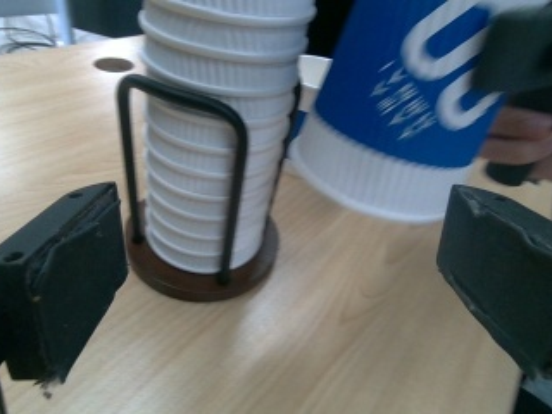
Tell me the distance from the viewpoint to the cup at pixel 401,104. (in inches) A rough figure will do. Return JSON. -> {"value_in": 5}
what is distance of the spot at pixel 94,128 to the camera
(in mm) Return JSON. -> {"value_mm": 353}
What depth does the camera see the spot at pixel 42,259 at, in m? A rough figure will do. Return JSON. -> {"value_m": 0.07}
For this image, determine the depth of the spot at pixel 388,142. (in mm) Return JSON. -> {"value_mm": 135}
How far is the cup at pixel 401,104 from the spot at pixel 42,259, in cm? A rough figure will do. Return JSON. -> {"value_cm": 11}
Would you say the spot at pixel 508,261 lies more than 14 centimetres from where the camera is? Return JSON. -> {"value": false}
